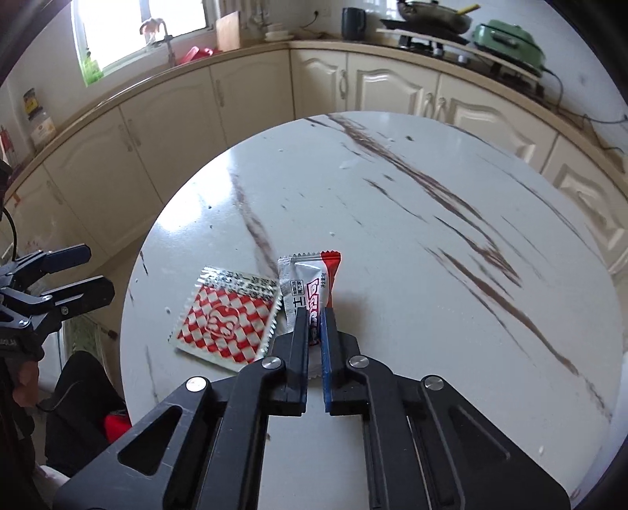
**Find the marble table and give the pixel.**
(392, 243)

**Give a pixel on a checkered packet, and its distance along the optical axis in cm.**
(227, 318), 13.5 cm

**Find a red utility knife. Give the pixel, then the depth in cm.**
no red utility knife in view

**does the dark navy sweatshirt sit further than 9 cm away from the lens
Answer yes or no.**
dark navy sweatshirt not found

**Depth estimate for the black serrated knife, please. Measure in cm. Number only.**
not found

